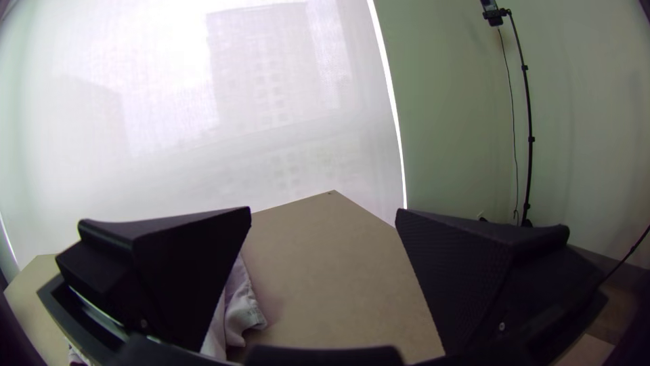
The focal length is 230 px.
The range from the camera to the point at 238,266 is 31.8 centimetres.
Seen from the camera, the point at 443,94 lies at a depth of 79.2 centimetres.
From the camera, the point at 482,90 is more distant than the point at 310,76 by 29.6 centimetres.
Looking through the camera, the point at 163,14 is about 43.4 centimetres away.
